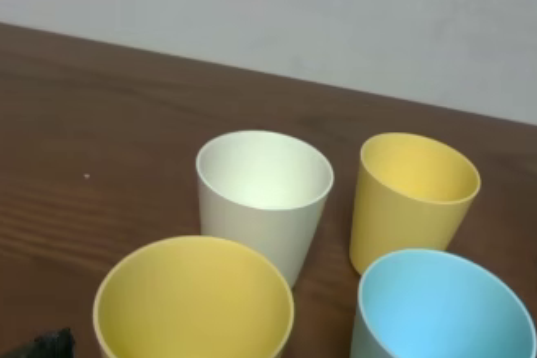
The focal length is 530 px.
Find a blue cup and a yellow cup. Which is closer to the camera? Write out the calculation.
Blue cup: at (444, 337), depth ≈ 27.1 cm
Yellow cup: at (417, 179), depth ≈ 35.8 cm
Compare the depths: 27.1 < 35.8
Closer: blue cup
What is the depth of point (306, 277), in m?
0.348
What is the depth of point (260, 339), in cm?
23.8
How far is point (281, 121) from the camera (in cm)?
51.9
